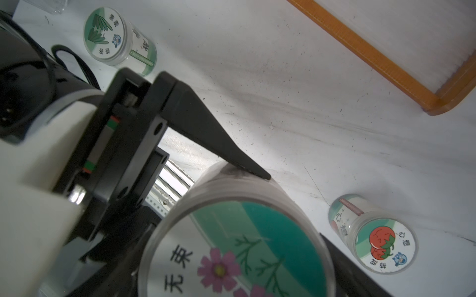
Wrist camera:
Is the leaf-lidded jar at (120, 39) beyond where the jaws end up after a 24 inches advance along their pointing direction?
no
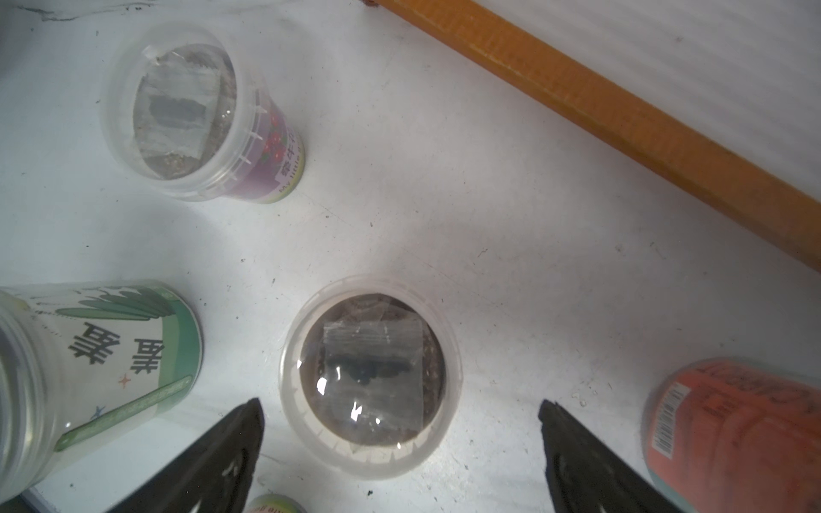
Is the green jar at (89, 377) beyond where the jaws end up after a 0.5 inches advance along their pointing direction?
yes
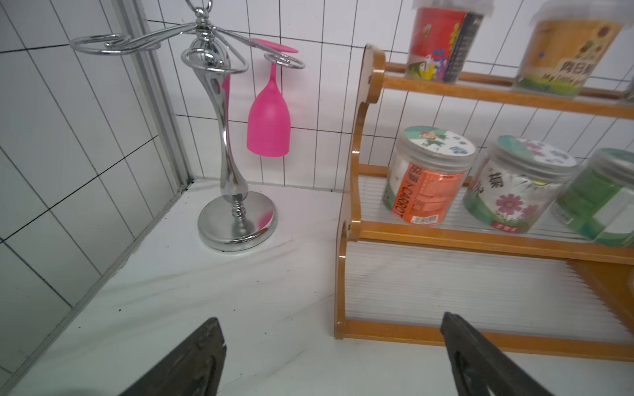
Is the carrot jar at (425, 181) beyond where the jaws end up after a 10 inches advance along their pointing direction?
no
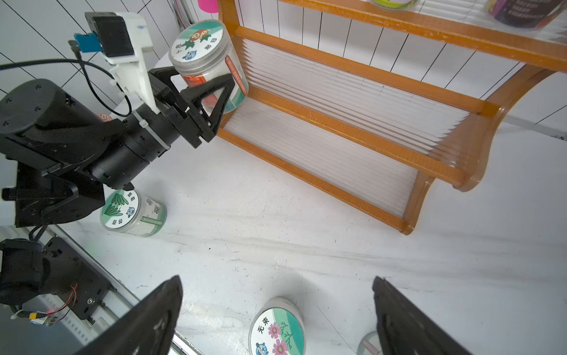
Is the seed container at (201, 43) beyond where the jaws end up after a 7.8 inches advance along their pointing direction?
yes
